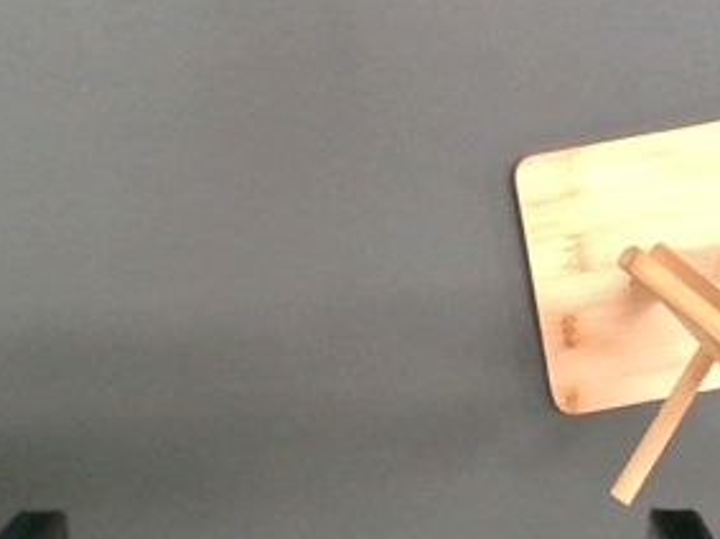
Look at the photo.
### What's the straight distance from the spot at (560, 479) over to the rack seen at (703, 311) in centimeters? Reply in plain English.
That's roughly 29.4 cm.

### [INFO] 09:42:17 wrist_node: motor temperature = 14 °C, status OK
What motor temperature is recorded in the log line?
The recorded motor temperature is 14 °C.

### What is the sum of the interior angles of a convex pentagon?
The interior angles of a convex pentagon sum to 540 degrees.

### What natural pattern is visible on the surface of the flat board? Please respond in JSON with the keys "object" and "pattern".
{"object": "flat board", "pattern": "wood grain with darker brown patches"}

### The spot at (281, 423) — depth in centimeters? Reply in plain English.
Close to 62.1 cm.

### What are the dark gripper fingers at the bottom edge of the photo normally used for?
They are normally used for grasping and holding objects.

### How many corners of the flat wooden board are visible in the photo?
Two corners

### What's the depth of the rack seen at (703, 311) in this frame in centimeters? Reply in plain English.
The depth is 35.0 cm.

